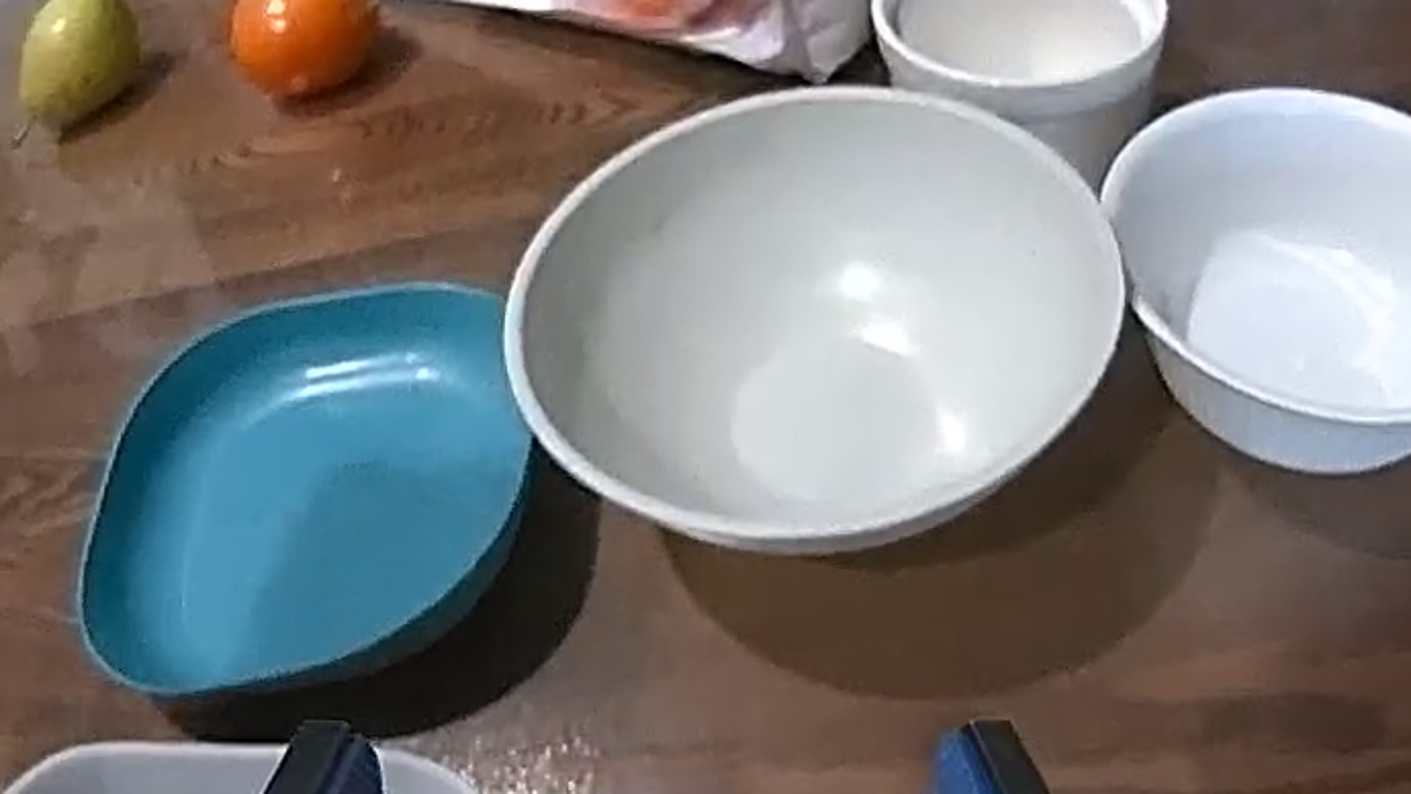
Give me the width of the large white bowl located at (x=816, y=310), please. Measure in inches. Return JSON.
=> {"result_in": 5.6}
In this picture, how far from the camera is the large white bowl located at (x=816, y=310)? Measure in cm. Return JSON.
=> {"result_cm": 33.7}
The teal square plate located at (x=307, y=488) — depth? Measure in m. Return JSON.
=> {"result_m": 0.347}
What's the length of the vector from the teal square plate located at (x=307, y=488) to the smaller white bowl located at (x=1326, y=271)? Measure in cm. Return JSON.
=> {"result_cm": 29.4}
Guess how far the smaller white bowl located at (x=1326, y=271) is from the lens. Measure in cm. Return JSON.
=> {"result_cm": 31.7}
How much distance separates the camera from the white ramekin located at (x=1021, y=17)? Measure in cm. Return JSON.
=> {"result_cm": 35.9}
